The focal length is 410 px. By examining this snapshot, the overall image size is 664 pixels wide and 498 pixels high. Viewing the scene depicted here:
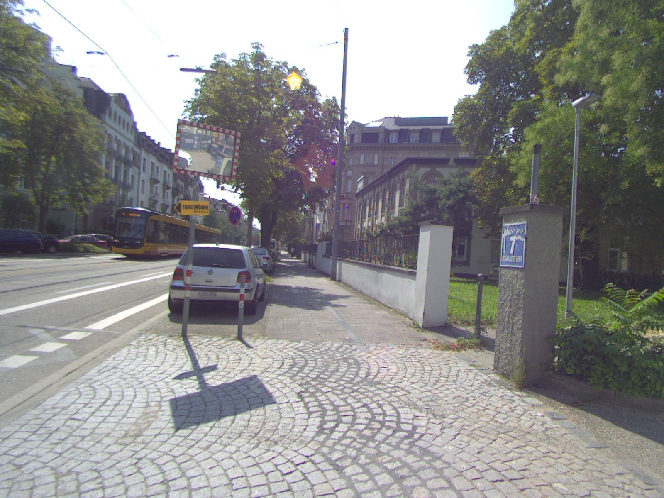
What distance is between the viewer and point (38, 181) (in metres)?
35.1

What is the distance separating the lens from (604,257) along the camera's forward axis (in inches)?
970

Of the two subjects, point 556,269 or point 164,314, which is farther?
point 556,269

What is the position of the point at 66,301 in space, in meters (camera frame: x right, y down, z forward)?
(-5.25, 1.01, 8.52)

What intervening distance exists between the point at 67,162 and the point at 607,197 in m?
35.7

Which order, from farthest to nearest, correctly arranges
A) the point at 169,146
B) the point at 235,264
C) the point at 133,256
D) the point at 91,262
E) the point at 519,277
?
the point at 133,256
the point at 91,262
the point at 235,264
the point at 169,146
the point at 519,277

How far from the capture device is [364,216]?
141ft

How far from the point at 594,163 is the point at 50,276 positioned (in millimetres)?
16591

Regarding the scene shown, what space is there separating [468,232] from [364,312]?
16.9 metres

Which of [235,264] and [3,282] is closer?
[235,264]

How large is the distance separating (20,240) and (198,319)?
26.2 m

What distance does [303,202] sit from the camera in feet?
100

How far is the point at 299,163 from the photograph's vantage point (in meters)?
30.2

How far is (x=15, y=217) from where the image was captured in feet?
124

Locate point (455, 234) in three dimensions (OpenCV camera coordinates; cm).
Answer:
(744, -83, 2410)

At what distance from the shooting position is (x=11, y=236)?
27.0 meters

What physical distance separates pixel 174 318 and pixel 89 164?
30.7 metres

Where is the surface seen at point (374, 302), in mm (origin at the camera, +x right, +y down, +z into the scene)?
(1117, 1321, 10515)

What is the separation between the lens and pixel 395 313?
28.2 ft

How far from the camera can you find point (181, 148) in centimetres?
606

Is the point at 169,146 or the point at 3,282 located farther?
the point at 3,282

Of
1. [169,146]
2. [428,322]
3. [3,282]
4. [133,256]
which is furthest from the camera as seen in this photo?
[133,256]

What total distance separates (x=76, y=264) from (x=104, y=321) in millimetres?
12898
